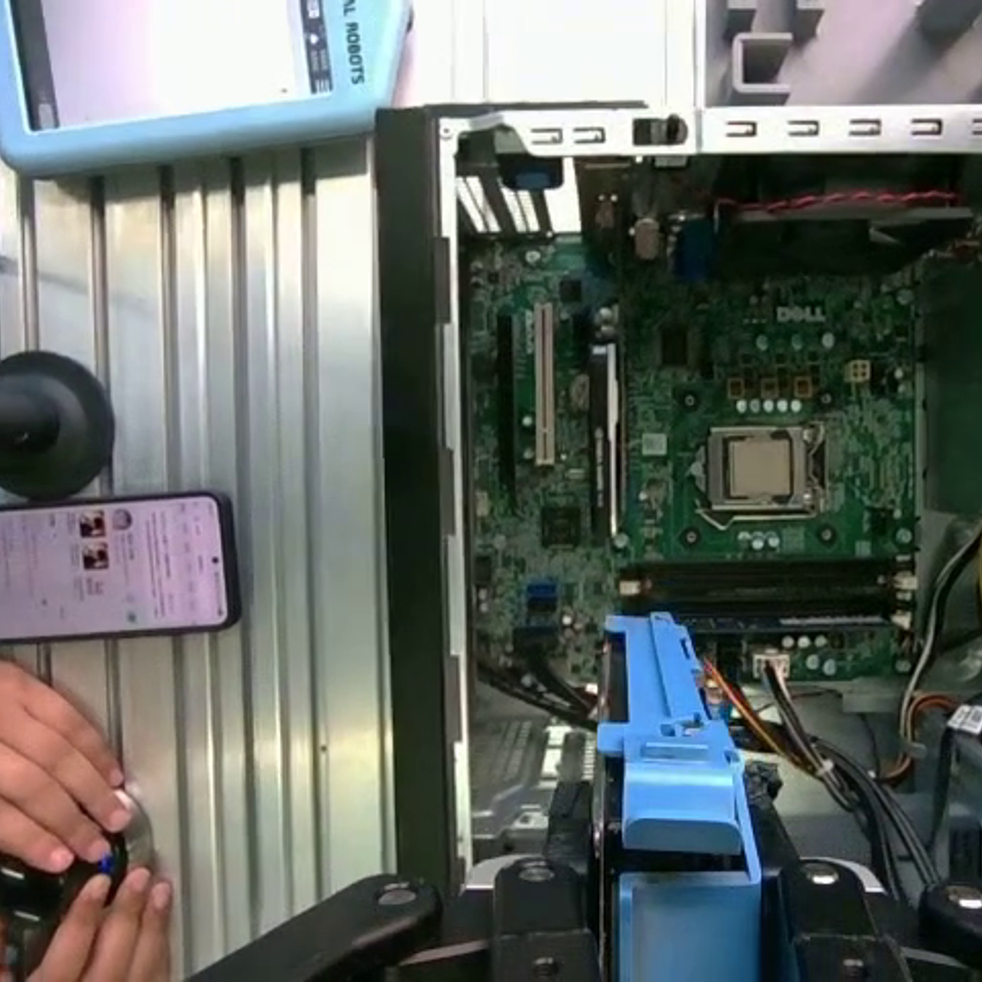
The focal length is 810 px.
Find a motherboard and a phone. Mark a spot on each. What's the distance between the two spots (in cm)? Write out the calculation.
Motherboard: pixel (692, 444), depth ≈ 44.4 cm
Phone: pixel (111, 567), depth ≈ 44.9 cm
Gap in the image plane ≈ 33.1 cm
Depth gap = 44.9 - 44.4 = 0.5 cm
Distance = sqrt(gap in the image plane^2 + depth gap^2) = sqrt(33.1^2 + 0.5^2) = 33.1 cm
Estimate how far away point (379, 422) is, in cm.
45.5
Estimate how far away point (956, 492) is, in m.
0.416
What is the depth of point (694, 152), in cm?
28.4
